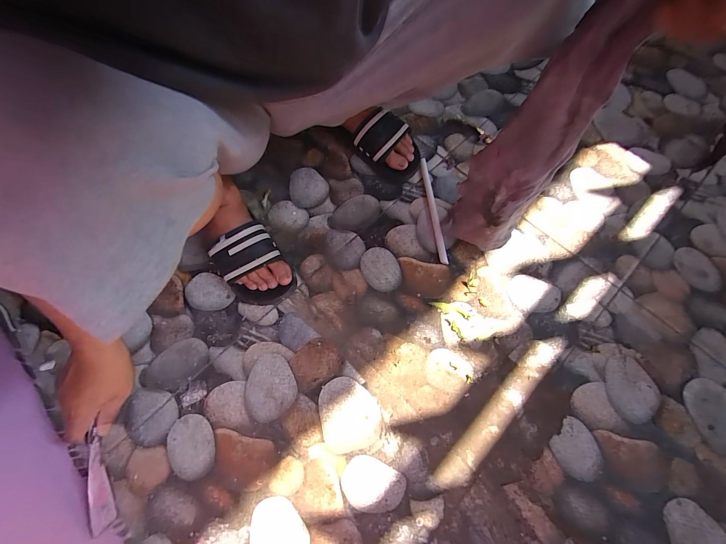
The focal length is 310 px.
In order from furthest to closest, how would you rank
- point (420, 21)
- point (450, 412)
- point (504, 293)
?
point (504, 293) → point (450, 412) → point (420, 21)

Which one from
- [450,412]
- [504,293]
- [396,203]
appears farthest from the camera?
[396,203]

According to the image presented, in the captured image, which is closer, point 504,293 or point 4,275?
point 4,275

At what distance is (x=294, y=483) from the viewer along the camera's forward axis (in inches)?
17.33

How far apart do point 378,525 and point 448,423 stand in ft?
0.542

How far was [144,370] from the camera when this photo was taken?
1.599ft

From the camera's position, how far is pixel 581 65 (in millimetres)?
270

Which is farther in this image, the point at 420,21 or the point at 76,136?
the point at 420,21

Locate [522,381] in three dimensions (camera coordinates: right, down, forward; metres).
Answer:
(0.252, 0.173, 0.490)

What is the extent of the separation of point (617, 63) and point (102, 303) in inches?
16.47

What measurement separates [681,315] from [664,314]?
3.7cm

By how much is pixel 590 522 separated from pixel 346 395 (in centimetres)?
37.3

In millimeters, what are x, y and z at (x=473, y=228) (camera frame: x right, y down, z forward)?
(175, -69, 491)

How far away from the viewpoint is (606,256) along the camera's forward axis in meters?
0.575

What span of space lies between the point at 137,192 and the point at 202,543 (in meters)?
0.483

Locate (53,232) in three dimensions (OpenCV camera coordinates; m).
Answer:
(-0.146, -0.019, 0.146)

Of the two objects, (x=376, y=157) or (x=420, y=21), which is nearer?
(x=420, y=21)

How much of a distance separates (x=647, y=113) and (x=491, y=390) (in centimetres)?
79.9

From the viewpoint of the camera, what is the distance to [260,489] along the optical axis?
1.432 ft

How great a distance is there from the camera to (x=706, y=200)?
64.1 centimetres

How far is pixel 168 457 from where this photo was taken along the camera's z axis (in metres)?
0.450

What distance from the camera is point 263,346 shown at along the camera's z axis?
50.8 centimetres

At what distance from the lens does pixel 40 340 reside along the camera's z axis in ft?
1.658
